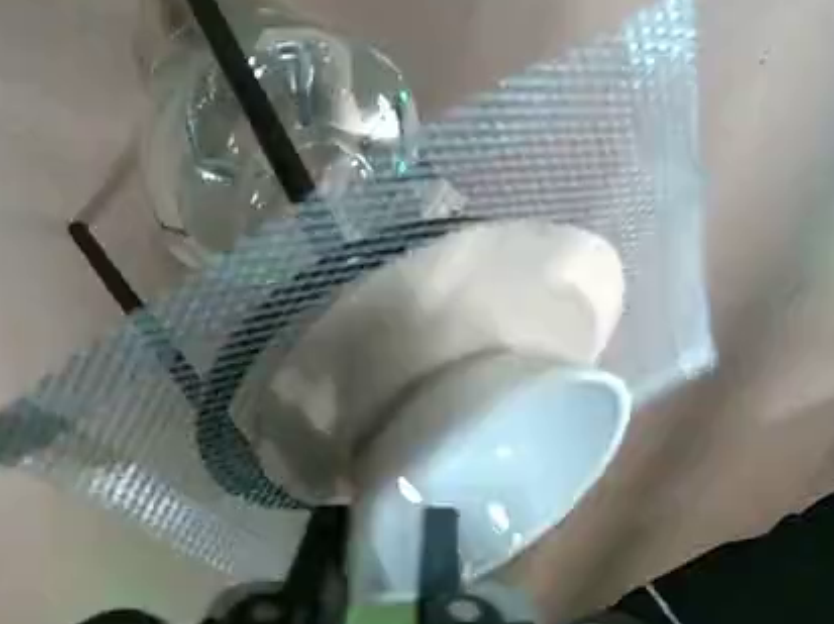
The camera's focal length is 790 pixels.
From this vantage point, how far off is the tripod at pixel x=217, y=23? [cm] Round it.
approx. 16 centimeters
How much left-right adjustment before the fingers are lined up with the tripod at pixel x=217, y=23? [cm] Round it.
4 centimeters left
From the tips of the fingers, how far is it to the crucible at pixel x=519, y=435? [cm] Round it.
approx. 4 centimeters
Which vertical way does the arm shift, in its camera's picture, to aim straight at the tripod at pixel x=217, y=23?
up
